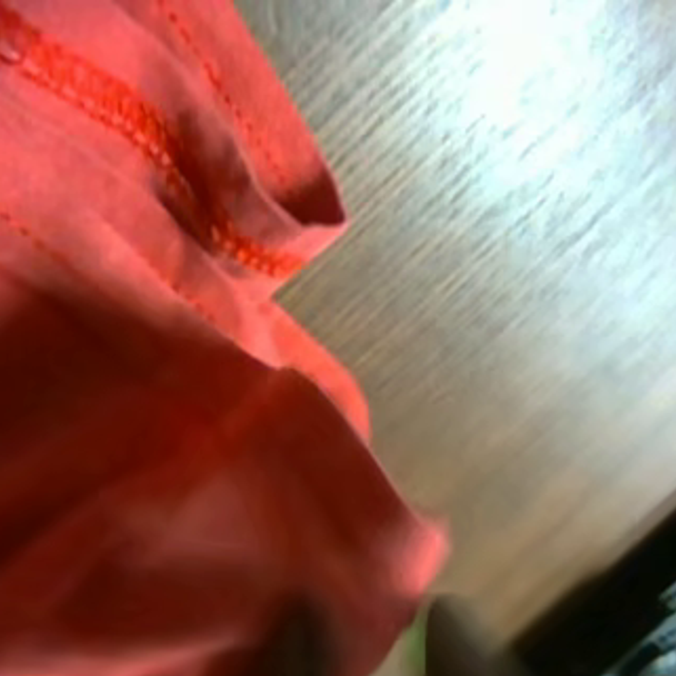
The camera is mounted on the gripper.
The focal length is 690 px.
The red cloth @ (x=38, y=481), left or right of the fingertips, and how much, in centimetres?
From here, 5.8cm to the left.
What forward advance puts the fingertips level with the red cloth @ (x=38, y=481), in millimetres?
31mm more.
